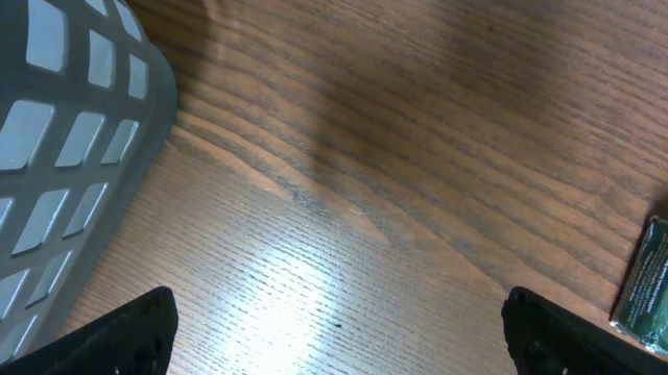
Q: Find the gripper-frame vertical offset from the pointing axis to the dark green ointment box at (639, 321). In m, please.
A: Down: 0.064 metres.
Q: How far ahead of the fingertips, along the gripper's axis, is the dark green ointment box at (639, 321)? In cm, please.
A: 5.4 centimetres.
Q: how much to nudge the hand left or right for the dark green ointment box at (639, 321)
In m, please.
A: Right: 0.155 metres.
